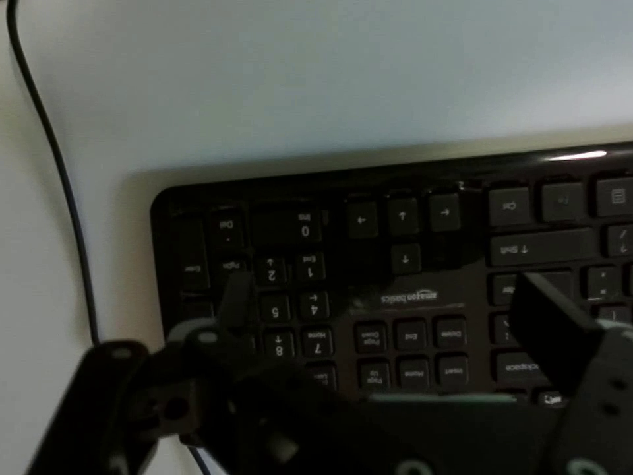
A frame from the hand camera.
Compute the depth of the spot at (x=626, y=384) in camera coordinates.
Approx. 9.4 cm
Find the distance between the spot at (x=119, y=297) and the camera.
Approx. 25.7 cm
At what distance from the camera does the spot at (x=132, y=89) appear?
Approx. 23.4 cm
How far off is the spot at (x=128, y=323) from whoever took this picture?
Approx. 26.1 cm
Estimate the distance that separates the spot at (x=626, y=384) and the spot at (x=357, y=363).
Approx. 15.6 cm
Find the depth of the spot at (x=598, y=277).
Approx. 23.3 cm
